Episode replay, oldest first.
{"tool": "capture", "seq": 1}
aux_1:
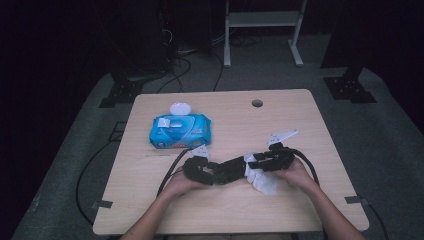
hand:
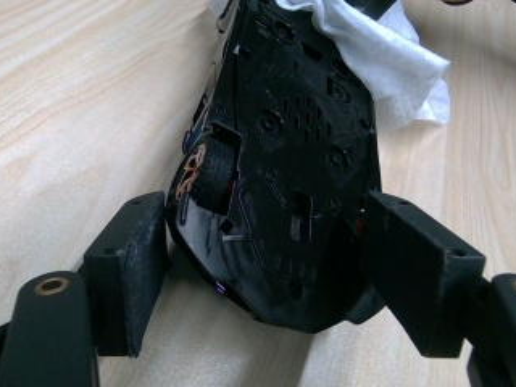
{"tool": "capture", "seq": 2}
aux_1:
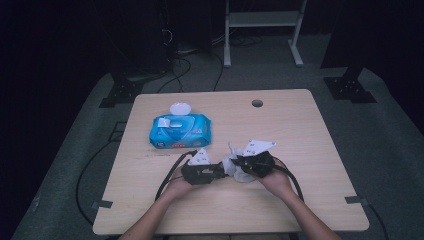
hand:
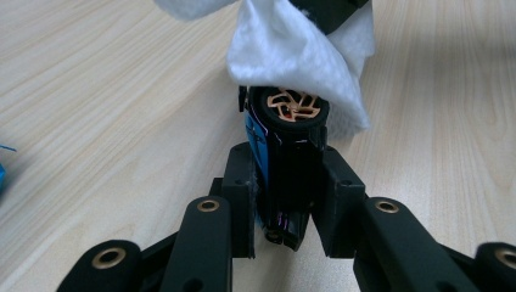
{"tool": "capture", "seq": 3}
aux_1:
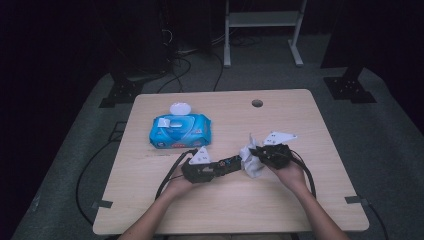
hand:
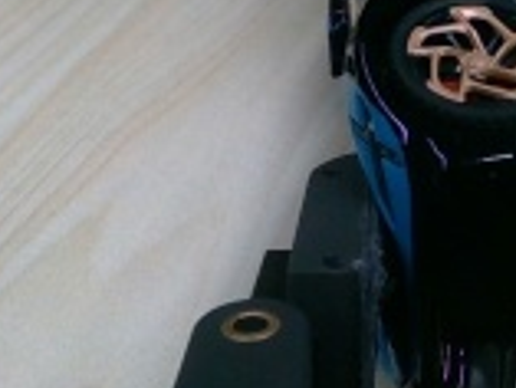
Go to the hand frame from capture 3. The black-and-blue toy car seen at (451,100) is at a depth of 7cm.
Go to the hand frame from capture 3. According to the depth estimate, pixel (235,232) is 15cm from the camera.
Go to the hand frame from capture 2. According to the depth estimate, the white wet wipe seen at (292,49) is 7cm from the camera.
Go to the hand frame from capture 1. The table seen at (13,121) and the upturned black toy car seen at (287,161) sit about 10cm from each other.
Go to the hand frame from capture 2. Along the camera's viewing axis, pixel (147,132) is 16cm out.
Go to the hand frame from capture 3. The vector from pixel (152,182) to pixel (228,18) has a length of 5cm.
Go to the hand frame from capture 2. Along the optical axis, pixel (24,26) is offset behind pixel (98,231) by 10cm.
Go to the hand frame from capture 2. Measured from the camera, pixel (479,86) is 19cm away.
